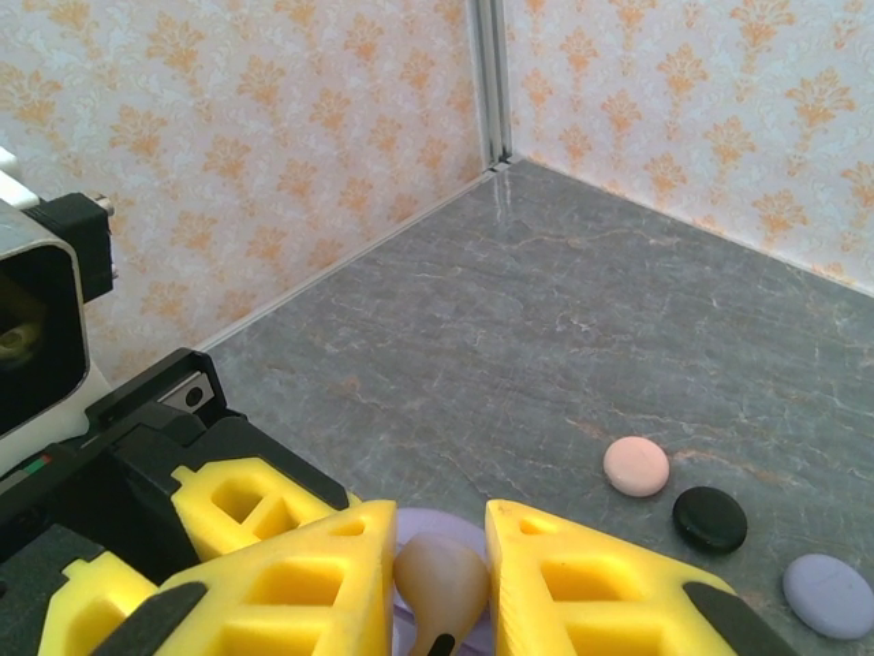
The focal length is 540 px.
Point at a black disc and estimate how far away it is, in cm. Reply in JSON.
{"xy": [708, 518], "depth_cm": 38.1}
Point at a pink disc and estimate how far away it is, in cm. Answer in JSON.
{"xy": [635, 461], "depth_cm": 42.2}
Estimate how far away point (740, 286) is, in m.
0.56
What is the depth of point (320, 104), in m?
0.66
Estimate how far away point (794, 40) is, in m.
0.49
